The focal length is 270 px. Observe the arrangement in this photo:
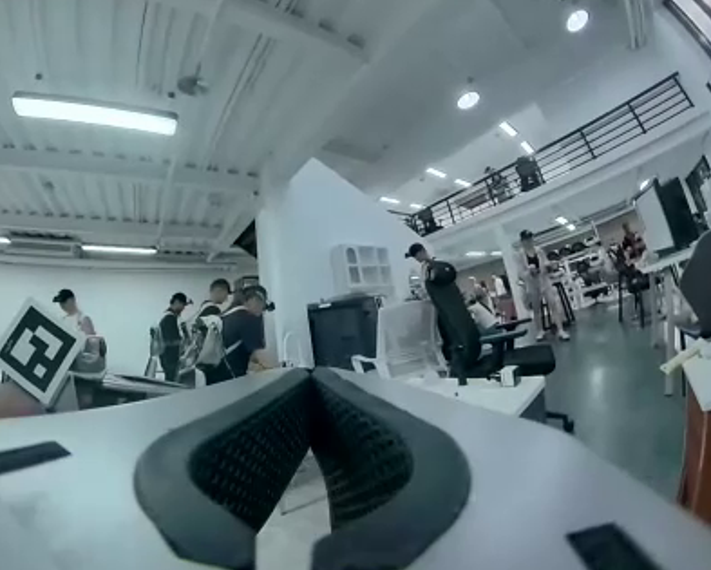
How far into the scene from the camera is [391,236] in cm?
504.0

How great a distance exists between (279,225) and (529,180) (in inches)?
235.28

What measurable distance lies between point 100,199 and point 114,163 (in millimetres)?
1129

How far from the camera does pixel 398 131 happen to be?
6619mm

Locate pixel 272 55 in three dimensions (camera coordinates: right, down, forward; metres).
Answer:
(-0.520, -1.539, 1.388)

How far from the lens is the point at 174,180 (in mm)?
2235

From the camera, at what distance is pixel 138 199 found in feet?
9.043

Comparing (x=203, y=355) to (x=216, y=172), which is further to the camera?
(x=216, y=172)

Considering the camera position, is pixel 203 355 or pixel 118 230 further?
pixel 118 230

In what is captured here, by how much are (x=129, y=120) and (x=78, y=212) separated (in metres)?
2.787

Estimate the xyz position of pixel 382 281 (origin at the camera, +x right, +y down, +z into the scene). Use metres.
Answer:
(0.419, -0.052, 4.264)

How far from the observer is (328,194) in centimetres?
427.5

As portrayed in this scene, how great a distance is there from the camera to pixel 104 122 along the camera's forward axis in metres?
1.120

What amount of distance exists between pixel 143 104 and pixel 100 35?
65.9cm

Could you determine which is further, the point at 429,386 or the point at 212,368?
the point at 212,368

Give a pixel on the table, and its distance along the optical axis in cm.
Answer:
(507,399), 94.3 cm

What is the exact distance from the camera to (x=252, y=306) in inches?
67.76

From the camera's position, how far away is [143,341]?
12.219 feet
